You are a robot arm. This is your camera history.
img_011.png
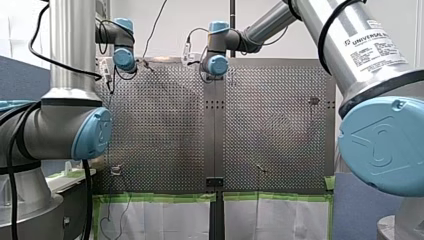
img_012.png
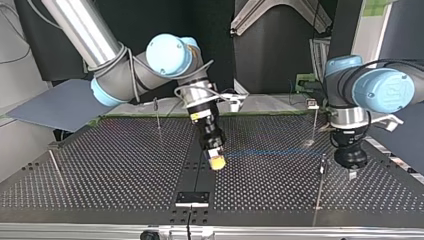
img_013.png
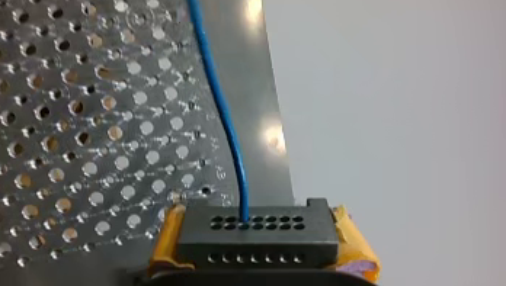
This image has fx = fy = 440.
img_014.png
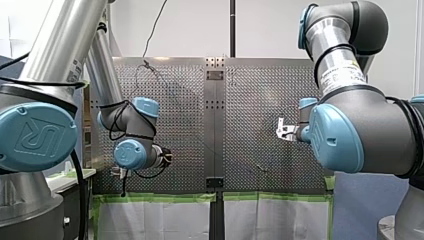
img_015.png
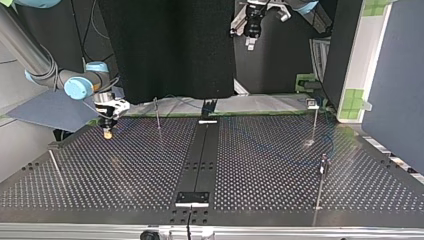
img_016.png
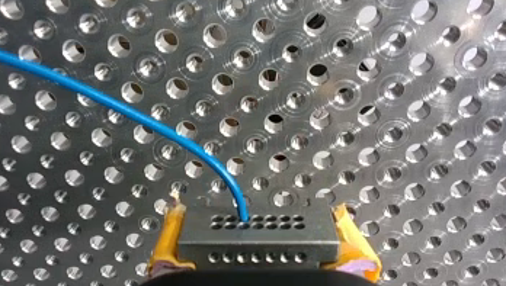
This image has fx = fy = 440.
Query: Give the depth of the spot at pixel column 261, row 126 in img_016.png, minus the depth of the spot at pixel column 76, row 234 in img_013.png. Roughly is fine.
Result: -0.09 metres
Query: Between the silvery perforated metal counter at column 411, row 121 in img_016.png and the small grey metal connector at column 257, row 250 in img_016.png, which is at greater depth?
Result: the silvery perforated metal counter
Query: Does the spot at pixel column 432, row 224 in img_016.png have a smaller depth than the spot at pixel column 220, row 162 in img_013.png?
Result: yes
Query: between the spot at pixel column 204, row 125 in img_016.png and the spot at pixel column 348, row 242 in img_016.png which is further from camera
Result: the spot at pixel column 204, row 125 in img_016.png
